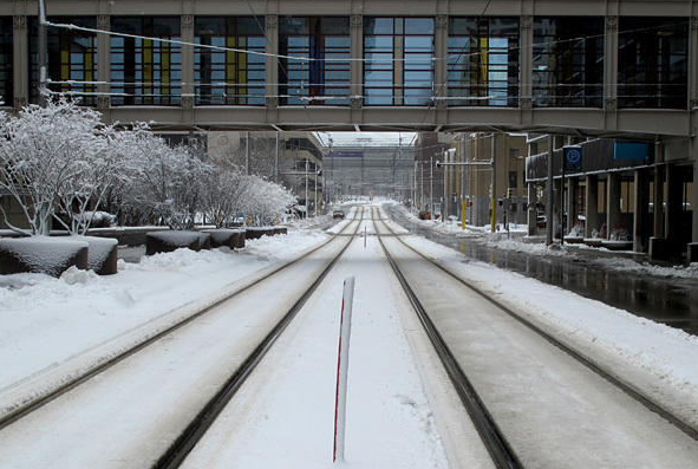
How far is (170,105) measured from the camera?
87.5 feet

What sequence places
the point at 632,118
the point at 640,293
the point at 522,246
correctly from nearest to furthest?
the point at 640,293 → the point at 632,118 → the point at 522,246

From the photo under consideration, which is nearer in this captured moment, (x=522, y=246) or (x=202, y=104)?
(x=202, y=104)

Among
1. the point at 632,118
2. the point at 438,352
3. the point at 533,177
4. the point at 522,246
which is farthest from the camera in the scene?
the point at 533,177

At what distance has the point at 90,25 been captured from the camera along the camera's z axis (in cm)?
2699

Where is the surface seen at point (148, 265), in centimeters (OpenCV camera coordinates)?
(-595, 91, 1984)

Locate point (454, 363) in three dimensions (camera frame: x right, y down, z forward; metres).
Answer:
(1.32, 1.61, 8.40)

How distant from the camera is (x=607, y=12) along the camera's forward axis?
25.5 meters

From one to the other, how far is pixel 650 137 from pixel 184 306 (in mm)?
22097

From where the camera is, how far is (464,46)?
26.5 meters

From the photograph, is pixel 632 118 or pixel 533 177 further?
pixel 533 177

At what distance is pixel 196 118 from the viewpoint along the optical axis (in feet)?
85.1

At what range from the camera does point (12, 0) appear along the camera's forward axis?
85.6ft

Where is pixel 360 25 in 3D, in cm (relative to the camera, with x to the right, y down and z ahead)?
(46, -820, 2630)

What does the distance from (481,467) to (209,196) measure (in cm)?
2747

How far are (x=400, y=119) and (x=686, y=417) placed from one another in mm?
20343

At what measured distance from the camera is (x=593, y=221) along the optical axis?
4429cm

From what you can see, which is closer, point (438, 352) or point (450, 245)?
point (438, 352)

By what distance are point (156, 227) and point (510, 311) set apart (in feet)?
93.2

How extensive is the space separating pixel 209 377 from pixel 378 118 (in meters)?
19.3

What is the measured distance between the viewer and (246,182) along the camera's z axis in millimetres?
32424

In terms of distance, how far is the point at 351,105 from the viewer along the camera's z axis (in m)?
25.7

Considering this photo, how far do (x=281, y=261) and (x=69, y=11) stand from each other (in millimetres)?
12941
